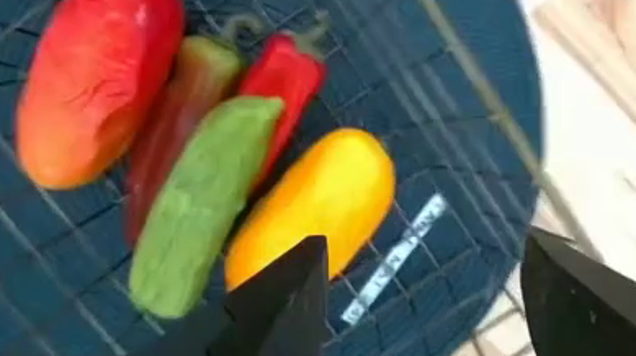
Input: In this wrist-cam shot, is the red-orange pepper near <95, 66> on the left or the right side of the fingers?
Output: Left
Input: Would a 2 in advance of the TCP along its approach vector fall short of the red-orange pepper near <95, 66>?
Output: Yep
